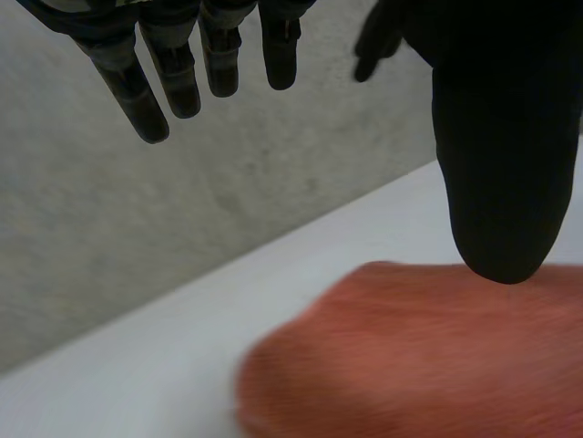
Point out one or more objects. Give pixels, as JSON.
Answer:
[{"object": "towel", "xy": [428, 357]}]

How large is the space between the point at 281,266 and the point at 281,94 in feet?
1.17

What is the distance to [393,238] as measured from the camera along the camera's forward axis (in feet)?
1.70

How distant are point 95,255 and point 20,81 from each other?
0.899ft

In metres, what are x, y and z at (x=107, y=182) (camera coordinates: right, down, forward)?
(-0.298, -0.063, 0.571)

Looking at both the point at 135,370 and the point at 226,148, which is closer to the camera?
the point at 135,370

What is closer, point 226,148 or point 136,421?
point 136,421

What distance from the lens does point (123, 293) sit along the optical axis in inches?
23.33

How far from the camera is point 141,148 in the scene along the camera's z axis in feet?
1.95

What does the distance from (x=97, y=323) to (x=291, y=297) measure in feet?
1.15

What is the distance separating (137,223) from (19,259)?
170 mm

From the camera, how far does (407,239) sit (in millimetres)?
499

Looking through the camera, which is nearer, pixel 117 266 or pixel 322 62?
pixel 117 266

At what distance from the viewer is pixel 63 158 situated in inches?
21.30

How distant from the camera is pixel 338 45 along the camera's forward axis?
76.4 cm

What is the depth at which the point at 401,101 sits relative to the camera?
859 mm

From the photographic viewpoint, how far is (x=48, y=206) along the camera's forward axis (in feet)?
1.76

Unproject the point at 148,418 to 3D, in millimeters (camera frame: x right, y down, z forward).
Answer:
(-125, 171, 309)
